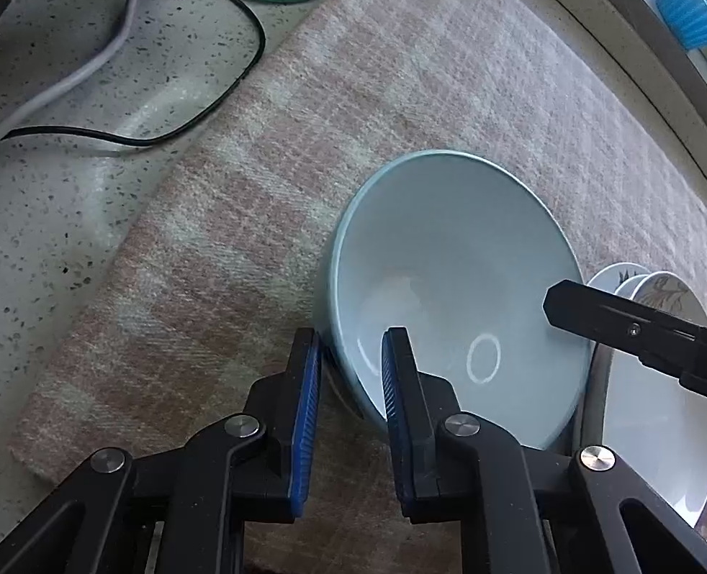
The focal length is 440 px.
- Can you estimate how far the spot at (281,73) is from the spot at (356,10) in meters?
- Approx. 0.070 m.
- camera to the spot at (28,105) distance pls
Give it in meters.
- Approx. 0.136 m.
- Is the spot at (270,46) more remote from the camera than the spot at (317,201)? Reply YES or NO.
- YES.
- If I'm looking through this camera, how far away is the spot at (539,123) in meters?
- Approx. 0.266 m.
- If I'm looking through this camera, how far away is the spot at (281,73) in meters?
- Approx. 0.185 m.
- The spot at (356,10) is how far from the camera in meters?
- Approx. 0.211 m.
